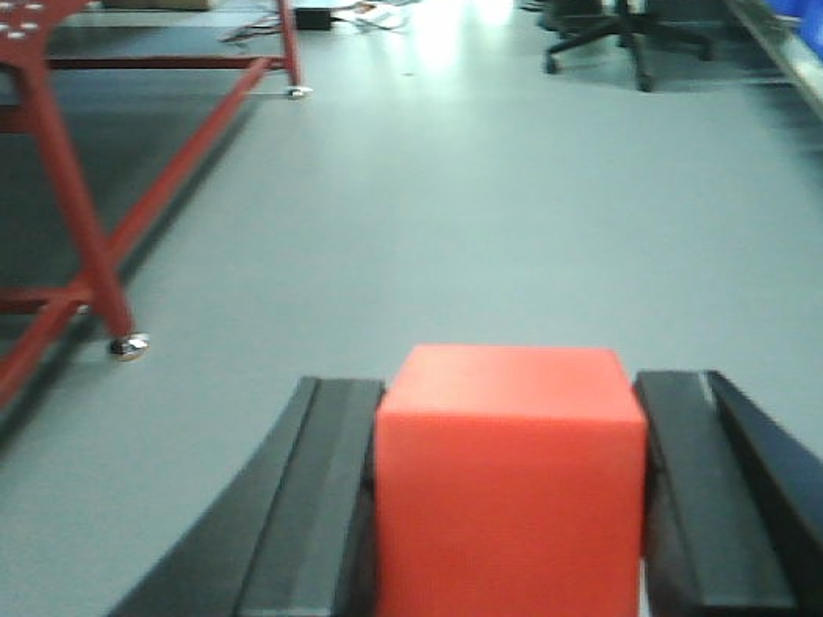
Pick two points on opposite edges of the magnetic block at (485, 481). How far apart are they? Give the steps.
True span ≈ 3.3 cm
Endpoints: (376, 481), (642, 481)
Span in the image = 642 - 376 = 266 px
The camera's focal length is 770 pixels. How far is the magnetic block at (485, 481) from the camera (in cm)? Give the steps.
Depth = focal length × true span / span in the image = 770 × 3.3 / 266 = 9.6 cm
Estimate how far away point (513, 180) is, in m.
2.25
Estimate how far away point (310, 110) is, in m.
2.72
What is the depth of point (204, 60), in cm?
277.7
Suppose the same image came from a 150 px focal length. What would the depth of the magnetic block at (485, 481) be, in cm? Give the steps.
Depth = focal length × true span / span in the image = 150 × 3.3 / 266 = 1.9 cm
